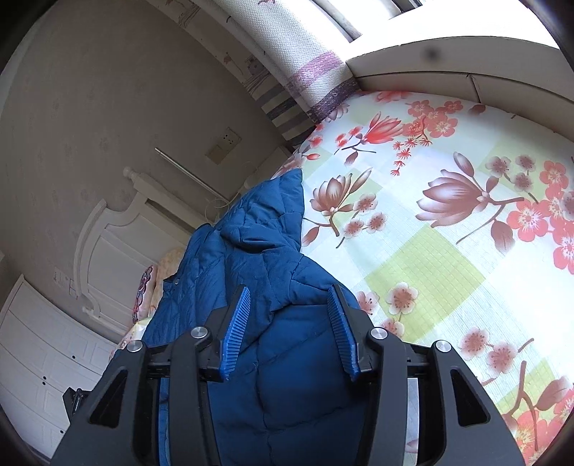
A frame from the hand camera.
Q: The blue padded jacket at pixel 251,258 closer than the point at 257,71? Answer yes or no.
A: yes
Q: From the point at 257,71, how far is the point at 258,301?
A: 0.697 m
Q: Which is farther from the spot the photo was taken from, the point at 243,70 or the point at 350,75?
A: the point at 243,70
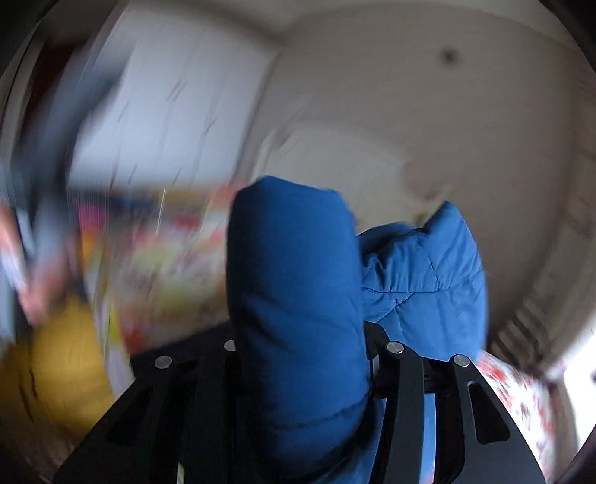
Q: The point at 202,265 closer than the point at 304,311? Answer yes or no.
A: no
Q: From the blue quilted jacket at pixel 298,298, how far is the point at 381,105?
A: 1.602 m
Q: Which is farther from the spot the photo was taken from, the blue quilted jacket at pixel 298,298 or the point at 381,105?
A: the point at 381,105
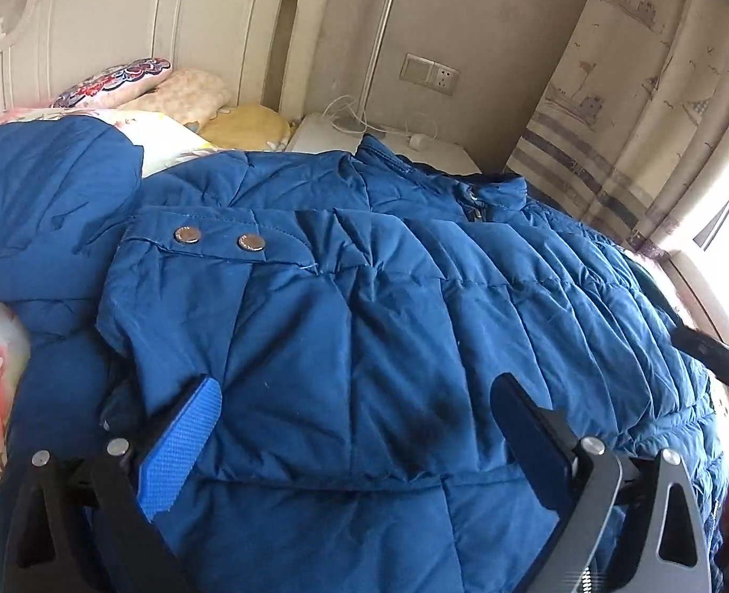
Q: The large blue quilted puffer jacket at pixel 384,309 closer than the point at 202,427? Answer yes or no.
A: no
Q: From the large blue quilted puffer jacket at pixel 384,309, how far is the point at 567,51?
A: 0.914 m
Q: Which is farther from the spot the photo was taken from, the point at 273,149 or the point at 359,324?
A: the point at 273,149
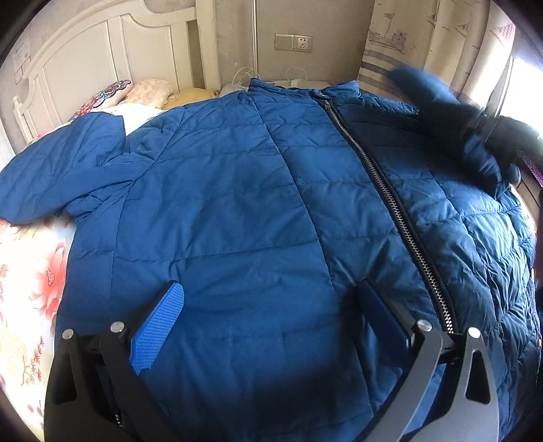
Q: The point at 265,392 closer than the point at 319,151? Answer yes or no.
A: yes
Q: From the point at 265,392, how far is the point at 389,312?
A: 0.061 m
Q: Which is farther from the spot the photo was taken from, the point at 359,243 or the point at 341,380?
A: the point at 359,243
